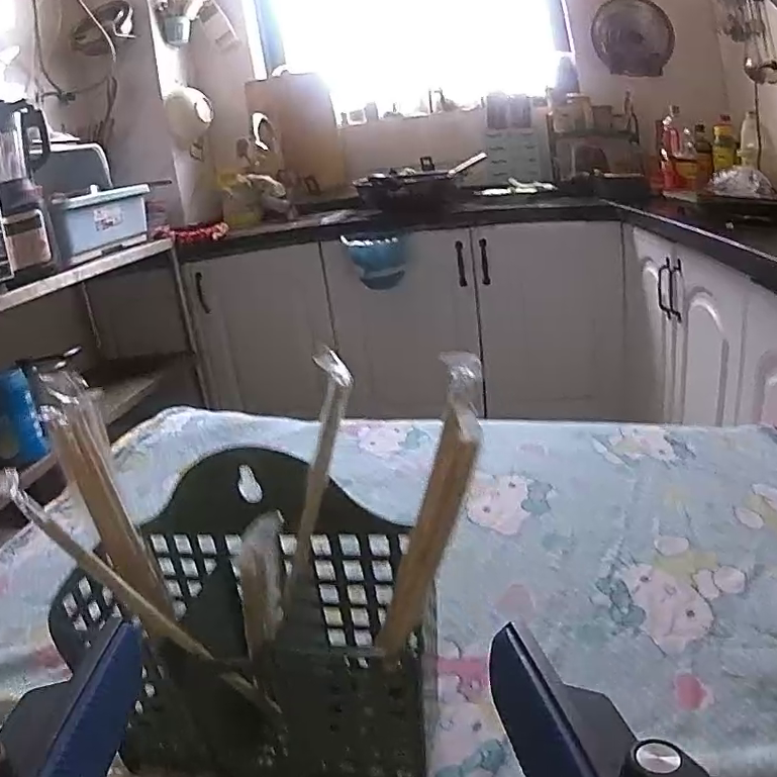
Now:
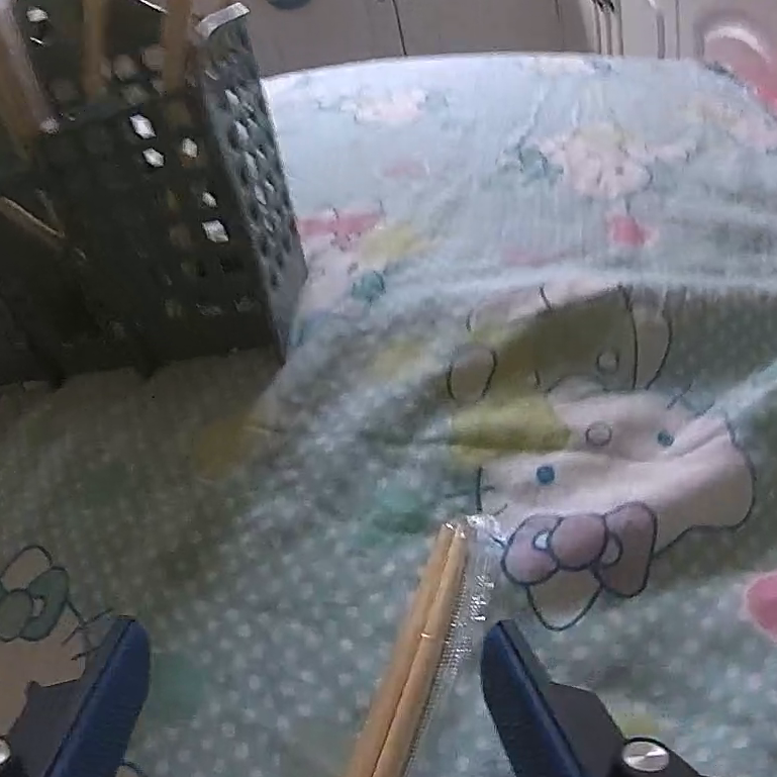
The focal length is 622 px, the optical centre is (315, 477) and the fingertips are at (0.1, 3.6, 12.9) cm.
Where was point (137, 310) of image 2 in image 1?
[317, 761]
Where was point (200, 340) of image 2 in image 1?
out of view
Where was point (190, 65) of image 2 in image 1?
[413, 636]
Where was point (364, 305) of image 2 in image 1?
[490, 776]
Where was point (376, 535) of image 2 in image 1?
out of view
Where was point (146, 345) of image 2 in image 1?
out of view
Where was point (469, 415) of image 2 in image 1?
out of view
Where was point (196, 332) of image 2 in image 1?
out of view
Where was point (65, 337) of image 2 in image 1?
[242, 755]
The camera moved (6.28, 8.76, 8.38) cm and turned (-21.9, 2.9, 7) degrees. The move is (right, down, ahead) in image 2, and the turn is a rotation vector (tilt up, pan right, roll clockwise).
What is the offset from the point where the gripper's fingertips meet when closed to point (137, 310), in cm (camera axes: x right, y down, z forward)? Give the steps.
Match in image 1: (317, 761)
Lens distortion: too large to triangulate
Depth by eye ~ 22.5 cm
Right of the camera ~ -6.8 cm
Down from the camera ~ -6.4 cm
From the fingertips = (right, down, depth) - fingertips = (-6.8, -6.4, 22.5) - (0.1, 3.6, 12.9) = (-6.9, -10.0, 9.6) cm
Would the fingertips close on that exact spot? no
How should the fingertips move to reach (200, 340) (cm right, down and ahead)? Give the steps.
Match in image 1: out of view, so can't triangulate
Depth by eye ~ 23.2 cm
Right of the camera ~ -4.4 cm
Down from the camera ~ -5.3 cm
From the fingertips = (right, down, depth) - fingertips = (-4.4, -5.3, 23.2) - (0.1, 3.6, 12.9) = (-4.5, -8.9, 10.3) cm
Would the fingertips close on that exact spot? no
